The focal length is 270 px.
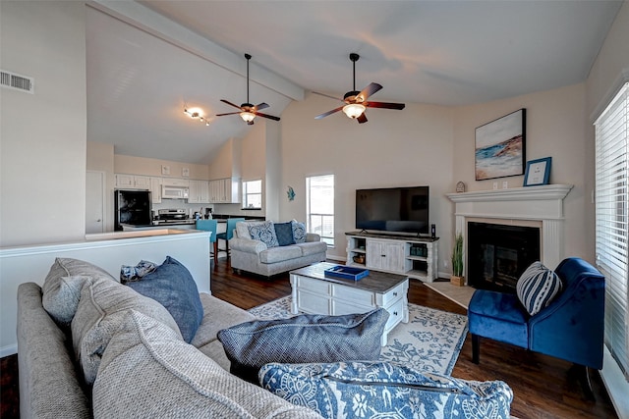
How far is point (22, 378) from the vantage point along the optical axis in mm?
1099

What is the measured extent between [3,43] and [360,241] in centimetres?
531

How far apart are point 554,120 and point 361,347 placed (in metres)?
3.64

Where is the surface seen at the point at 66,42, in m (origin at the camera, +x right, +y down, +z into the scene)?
(-2.69, -1.81, 2.95)

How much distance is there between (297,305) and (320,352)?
237 cm

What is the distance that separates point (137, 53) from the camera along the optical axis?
14.1ft

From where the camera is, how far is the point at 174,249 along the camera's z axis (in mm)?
3227

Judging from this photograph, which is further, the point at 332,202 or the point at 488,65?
the point at 332,202

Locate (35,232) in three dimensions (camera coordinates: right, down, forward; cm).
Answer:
(-288, 23, 281)

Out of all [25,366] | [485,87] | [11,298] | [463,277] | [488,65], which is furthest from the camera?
[463,277]

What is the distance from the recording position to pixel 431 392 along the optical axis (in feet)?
2.04

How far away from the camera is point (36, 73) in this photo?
2777mm

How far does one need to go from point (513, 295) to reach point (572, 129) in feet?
6.64

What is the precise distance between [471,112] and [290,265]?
3649 mm

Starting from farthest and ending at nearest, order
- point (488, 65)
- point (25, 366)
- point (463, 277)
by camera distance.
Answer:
point (463, 277), point (488, 65), point (25, 366)

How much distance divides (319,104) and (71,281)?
5734mm

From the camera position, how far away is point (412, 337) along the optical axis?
99.8 inches

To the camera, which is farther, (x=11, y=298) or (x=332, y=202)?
(x=332, y=202)

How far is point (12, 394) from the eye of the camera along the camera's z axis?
1809 millimetres

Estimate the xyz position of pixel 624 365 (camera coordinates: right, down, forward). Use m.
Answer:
(2.02, 1.02, 1.77)

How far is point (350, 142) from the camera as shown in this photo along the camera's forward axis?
18.5 feet

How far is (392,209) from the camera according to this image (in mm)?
4836

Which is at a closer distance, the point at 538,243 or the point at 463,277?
the point at 538,243
